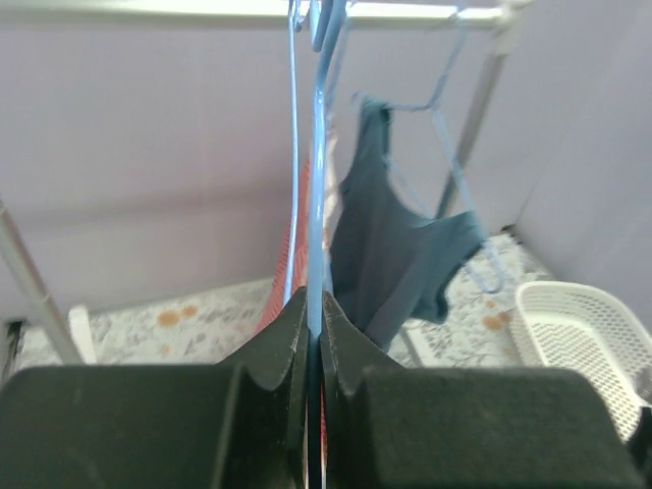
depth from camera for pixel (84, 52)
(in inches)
About 19.3 in.
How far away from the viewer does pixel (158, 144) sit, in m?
About 0.602 m.
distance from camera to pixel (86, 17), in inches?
About 11.7 in.
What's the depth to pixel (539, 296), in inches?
About 32.4 in.
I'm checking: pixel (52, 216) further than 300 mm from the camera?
Yes.
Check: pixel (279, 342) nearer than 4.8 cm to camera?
No.
